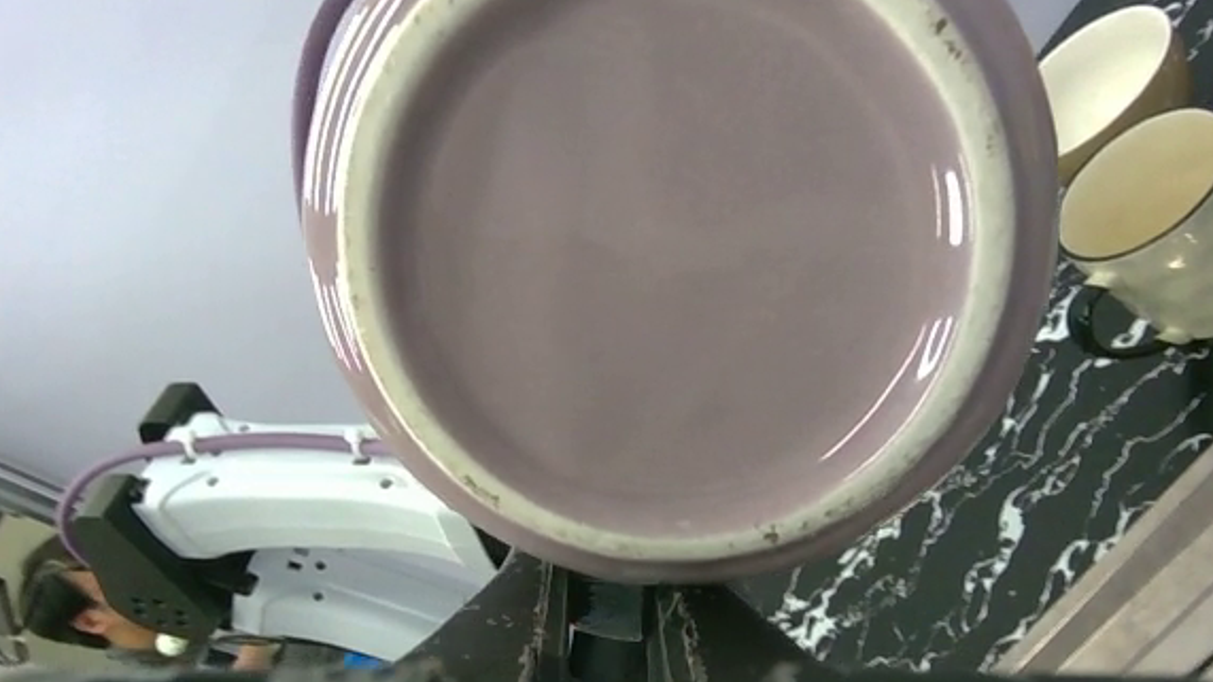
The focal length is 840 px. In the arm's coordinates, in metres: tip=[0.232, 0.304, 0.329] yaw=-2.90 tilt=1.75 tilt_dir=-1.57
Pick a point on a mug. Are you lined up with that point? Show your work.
Mug: pixel (1160, 215)
Spot straight below the gripper: below the picture
Error right in the picture ≈ 0.129 m
Error up in the picture ≈ 0.258 m
Picture right, in the arm's axes = (cos(yaw), sin(yaw)) = (cos(-2.90), sin(-2.90)) = (-0.971, -0.239)
Picture up, in the arm's axes = (-sin(yaw), cos(yaw)) = (0.239, -0.971)
Move = error right * picture right + error up * picture up = 0.129 * (-0.971, -0.239) + 0.258 * (0.239, -0.971) = (-0.064, -0.281) m
Goal = tip + move = (0.232, 0.304) + (-0.064, -0.281) = (0.168, 0.023) m
Length of the move = sqrt((-0.064)^2 + (-0.281)^2) = 0.288 m
Lined up (within 0.02 m)? 0.288 >= 0.02, so no
